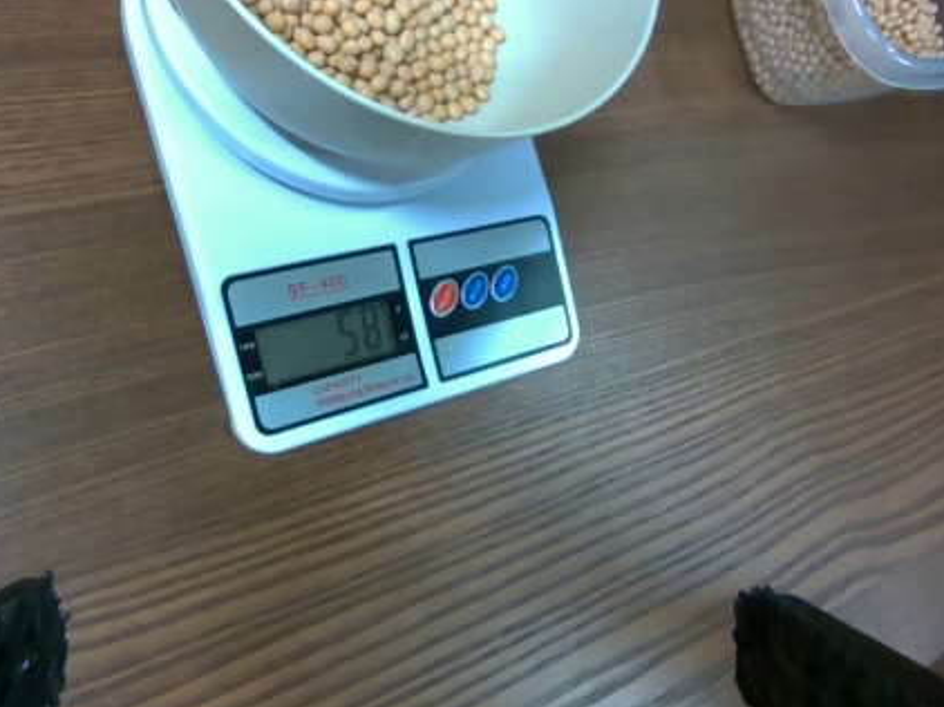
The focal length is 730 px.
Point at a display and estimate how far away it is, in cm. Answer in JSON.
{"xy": [334, 341], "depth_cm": 26.0}
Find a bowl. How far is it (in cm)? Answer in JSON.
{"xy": [578, 10], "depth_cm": 25.9}
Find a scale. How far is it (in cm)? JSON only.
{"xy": [383, 278], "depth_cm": 26.9}
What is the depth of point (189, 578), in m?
0.245
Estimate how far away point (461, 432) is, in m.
0.297
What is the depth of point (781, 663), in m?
0.089
